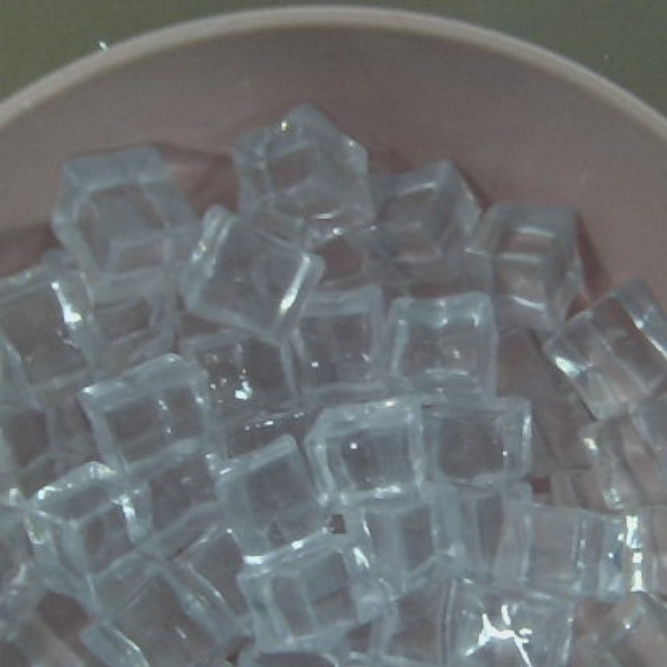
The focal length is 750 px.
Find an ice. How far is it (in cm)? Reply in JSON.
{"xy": [619, 349], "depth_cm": 19.7}
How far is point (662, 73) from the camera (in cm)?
23.4
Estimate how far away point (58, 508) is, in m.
0.172
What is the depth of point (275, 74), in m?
0.177
